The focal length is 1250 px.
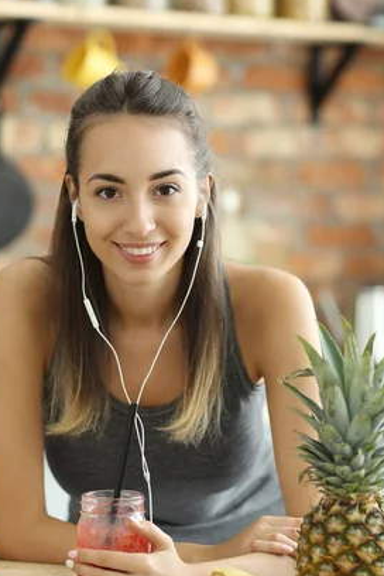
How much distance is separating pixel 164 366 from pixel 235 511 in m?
0.30

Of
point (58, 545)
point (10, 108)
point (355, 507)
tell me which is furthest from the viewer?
point (10, 108)

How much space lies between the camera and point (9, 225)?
3316mm

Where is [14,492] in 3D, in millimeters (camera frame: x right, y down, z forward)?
(-261, 300, 1827)

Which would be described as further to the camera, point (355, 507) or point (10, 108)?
point (10, 108)

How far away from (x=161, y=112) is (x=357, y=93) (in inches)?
83.9

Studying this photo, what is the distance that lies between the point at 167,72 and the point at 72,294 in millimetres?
1633

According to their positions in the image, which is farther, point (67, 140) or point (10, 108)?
point (10, 108)

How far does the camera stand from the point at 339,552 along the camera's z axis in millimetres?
1283

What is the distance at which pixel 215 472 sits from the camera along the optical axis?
2008 mm

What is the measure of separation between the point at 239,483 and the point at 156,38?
179cm

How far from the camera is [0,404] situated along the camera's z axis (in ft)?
6.16

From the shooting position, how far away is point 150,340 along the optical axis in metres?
2.02

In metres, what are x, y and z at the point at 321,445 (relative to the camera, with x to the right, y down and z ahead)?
(0.14, 0.16, 1.30)

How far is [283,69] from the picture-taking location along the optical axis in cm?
374

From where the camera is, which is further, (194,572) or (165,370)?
(165,370)

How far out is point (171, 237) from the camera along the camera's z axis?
5.89 ft

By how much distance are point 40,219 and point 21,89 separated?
0.35m

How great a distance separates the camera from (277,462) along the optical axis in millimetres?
1918

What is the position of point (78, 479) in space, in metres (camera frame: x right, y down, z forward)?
(-0.18, 0.31, 2.00)

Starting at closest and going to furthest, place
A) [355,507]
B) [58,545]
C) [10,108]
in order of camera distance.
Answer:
[355,507] → [58,545] → [10,108]

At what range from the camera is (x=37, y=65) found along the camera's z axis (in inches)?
133

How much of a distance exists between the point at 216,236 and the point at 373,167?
6.58 feet
